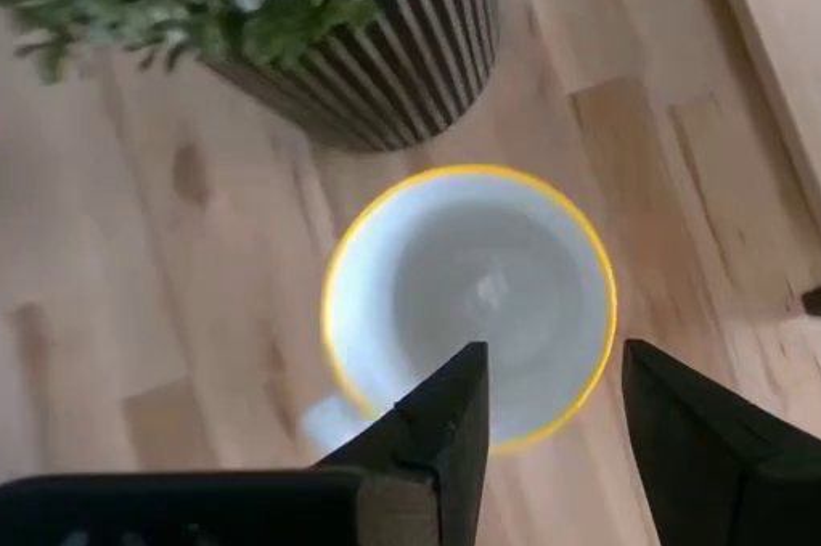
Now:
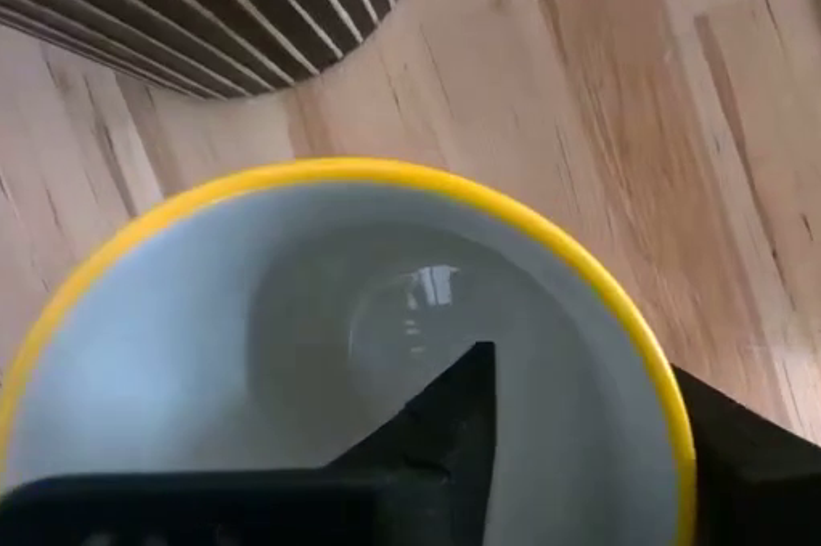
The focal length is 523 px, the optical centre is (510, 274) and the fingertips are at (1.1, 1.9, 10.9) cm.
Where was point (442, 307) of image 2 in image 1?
[501, 283]
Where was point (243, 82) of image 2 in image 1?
[385, 144]
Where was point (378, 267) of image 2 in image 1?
[472, 250]
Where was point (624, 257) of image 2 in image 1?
[620, 255]
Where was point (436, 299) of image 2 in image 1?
[497, 277]
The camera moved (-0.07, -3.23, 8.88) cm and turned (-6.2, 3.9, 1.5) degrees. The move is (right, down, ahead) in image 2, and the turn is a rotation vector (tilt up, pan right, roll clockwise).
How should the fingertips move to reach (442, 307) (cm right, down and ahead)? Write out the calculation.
In image 1: (501, 283)
Lens distortion: small
Without the rotation = (501, 283) rotated by (6.2, -3.9, -1.5) degrees = (465, 227)
Parallax in y = 227 − 307 = -80 px
Pixels from centre = 227 − 274 = -47 px
Depth = (focal length × move down − pixels from centre × move ahead) / parallax = (523 × (-3.23) − (-47) × 8.88) / (-80) = (-1689.29 − (-417.36)) / (-80) = -1271.93 / (-80) = 15.9 cm
Right of the camera = (x − centre x) × depth / focal length = (442 − 510) × 15.9 / 523 = -2.1 cm
Down from the camera = (y − centre y) × depth / focal length = (307 − 274) × 15.9 / 523 = 1.0 cm
Offset = (right, down, depth) − fingertips = (-2.1, 1.0, 15.9) − (1.1, 1.9, 10.9) = (-3.2, -0.9, 5.0) cm
Between the fingers? no
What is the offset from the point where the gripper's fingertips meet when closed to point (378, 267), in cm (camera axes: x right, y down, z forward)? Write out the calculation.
In image 1: (472, 250)
Lens distortion: small
Without the rotation = (472, 250) rotated by (6.2, -3.9, -1.5) degrees = (434, 194)
Parallax in y = 194 − 267 = -73 px
Pixels from centre = 194 − 274 = -80 px
Depth = (focal length × move down − pixels from centre × move ahead) / parallax = (523 × (-3.23) − (-80) × 8.88) / (-73) = (-1689.29 − (-710.4)) / (-73) = -978.89 / (-73) = 13.4 cm
Right of the camera = (x − centre x) × depth / focal length = (378 − 510) × 13.4 / 523 = -3.4 cm
Down from the camera = (y − centre y) × depth / focal length = (267 − 274) × 13.4 / 523 = -0.2 cm
Offset = (right, down, depth) − fingertips = (-3.4, -0.2, 13.4) − (1.1, 1.9, 10.9) = (-4.5, -2.1, 2.5) cm
Between the fingers? no
